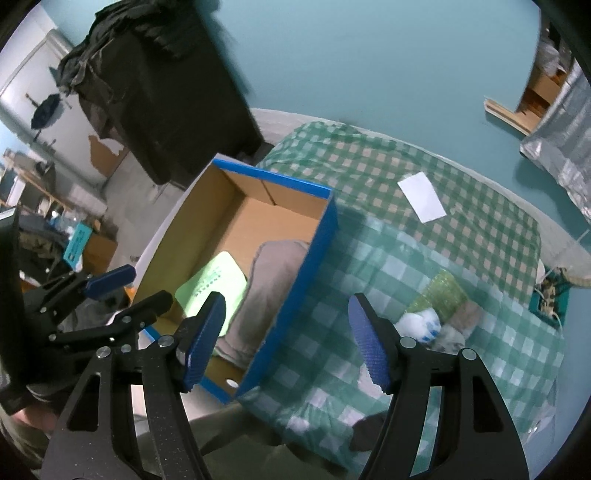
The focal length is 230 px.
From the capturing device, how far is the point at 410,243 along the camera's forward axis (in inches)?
13.16

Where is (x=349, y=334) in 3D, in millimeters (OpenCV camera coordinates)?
(94, 143, 310)

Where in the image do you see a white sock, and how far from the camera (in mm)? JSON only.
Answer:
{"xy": [419, 323], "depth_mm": 245}

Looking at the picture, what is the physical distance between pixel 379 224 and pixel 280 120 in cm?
87.2

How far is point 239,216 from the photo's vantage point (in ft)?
1.43

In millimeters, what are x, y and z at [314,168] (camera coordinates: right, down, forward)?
(106, -271, 838)

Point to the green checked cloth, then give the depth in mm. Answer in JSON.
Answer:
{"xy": [369, 177], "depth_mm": 778}

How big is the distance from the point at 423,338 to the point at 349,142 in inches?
30.99

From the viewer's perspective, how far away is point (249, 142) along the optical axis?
115.5cm

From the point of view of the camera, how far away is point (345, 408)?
265mm

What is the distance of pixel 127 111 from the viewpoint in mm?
553

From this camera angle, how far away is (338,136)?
837mm

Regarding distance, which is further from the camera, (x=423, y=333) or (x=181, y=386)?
(x=423, y=333)

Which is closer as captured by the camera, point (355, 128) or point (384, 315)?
point (384, 315)

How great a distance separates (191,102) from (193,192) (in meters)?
0.65

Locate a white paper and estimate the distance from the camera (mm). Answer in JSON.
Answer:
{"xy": [421, 198], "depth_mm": 674}

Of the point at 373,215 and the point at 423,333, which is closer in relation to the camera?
the point at 423,333

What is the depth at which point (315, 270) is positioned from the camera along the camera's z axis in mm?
343

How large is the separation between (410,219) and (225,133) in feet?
2.89

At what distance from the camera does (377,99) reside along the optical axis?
2.049 feet
